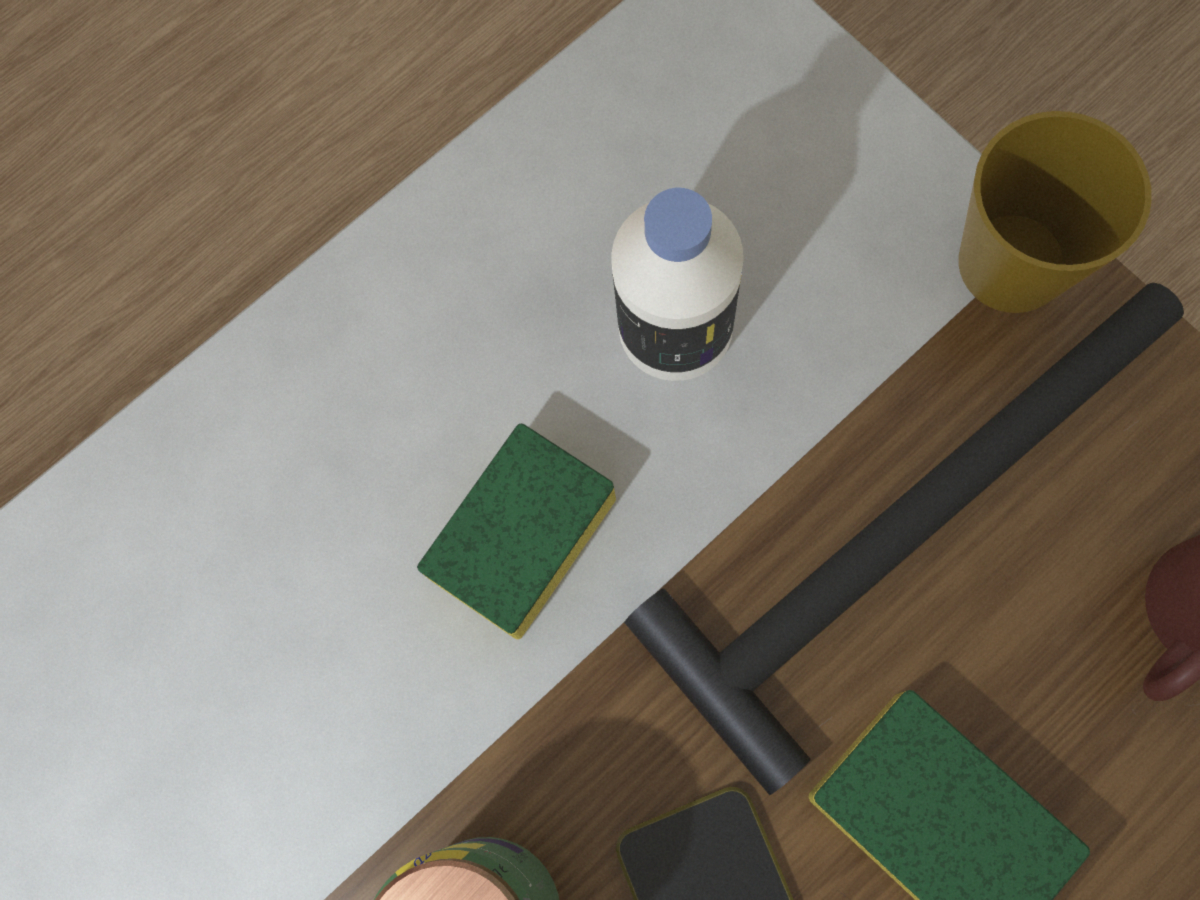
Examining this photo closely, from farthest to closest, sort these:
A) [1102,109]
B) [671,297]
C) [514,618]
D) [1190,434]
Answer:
[1102,109] → [1190,434] → [514,618] → [671,297]

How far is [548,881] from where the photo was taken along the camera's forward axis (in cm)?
59.5

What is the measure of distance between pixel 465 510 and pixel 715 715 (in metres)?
0.160

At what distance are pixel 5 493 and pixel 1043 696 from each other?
119.8 cm

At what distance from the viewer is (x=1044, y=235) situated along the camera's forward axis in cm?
68.4

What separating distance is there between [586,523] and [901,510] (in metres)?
0.159

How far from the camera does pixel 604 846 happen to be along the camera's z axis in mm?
621

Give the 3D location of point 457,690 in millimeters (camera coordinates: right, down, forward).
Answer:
(-73, 124, 645)

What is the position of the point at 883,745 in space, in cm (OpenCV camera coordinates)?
(13.5, 14.1, 59.7)

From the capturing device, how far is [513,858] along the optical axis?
0.559m

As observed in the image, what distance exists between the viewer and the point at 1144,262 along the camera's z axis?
1418mm

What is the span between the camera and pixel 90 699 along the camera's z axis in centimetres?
65.3

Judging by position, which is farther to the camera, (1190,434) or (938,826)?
(1190,434)

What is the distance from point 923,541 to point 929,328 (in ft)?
0.400

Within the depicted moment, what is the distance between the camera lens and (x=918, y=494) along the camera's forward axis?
2.077ft

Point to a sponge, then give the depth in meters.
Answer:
(518, 530), 0.627 meters

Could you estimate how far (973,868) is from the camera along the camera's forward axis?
581 millimetres
